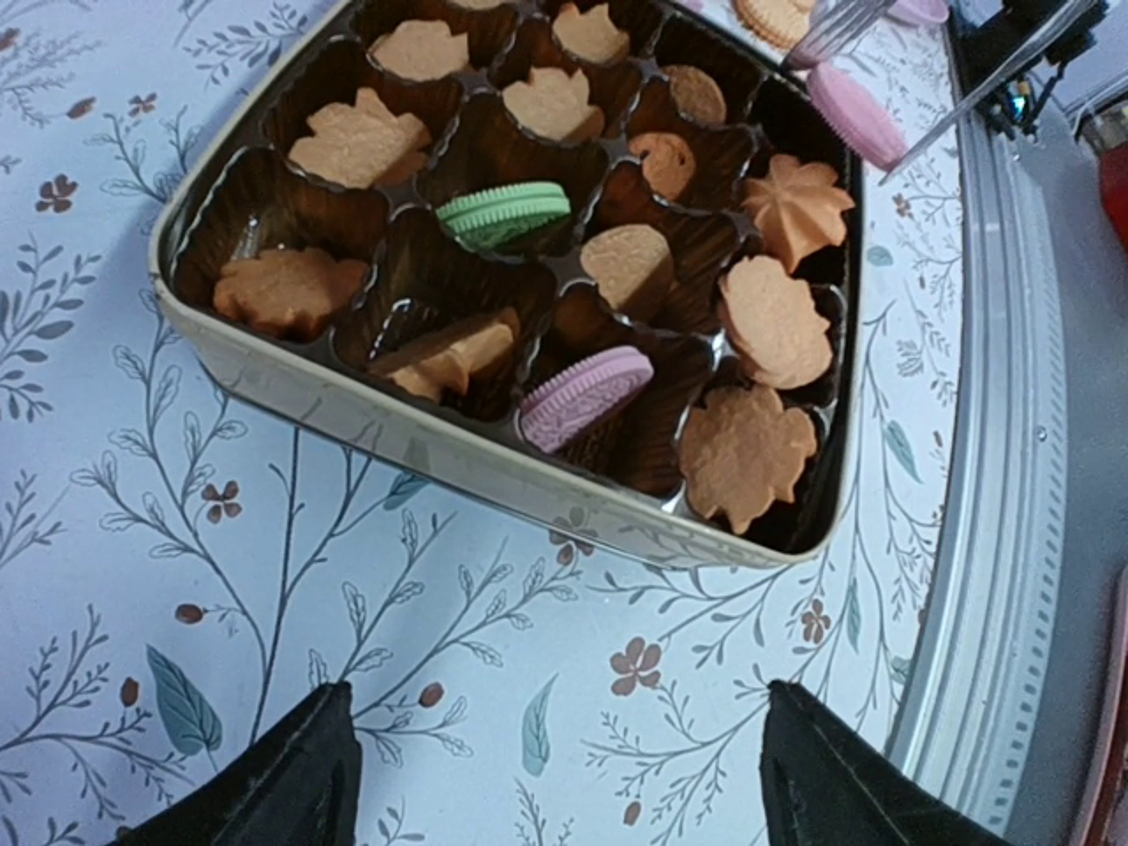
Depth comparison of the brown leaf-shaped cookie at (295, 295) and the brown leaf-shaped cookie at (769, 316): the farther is the brown leaf-shaped cookie at (769, 316).
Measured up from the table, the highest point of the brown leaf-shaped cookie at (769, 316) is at 5.3 centimeters.
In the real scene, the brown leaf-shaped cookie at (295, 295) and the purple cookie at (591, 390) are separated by 7.6 centimeters, point to point.
